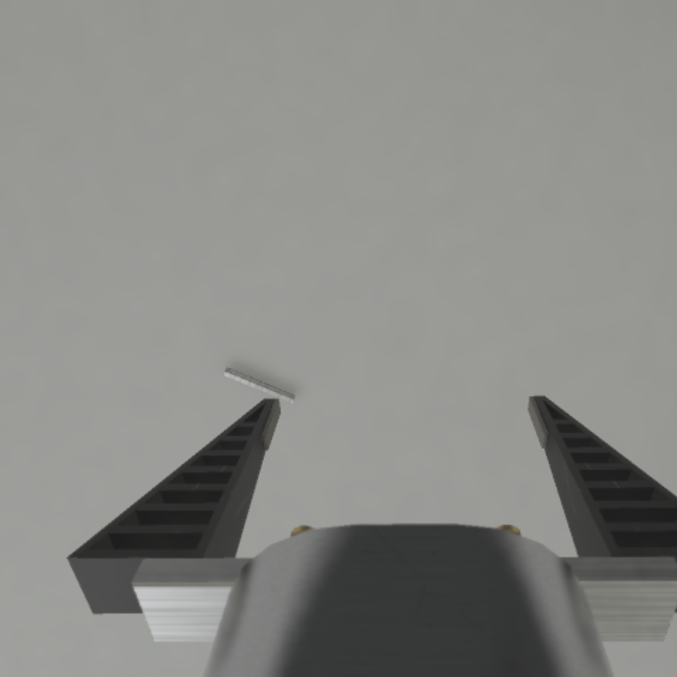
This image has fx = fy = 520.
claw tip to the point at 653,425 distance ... 194 millimetres
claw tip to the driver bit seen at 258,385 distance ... 131 millimetres
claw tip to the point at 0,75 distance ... 201 millimetres
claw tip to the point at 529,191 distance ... 122 millimetres
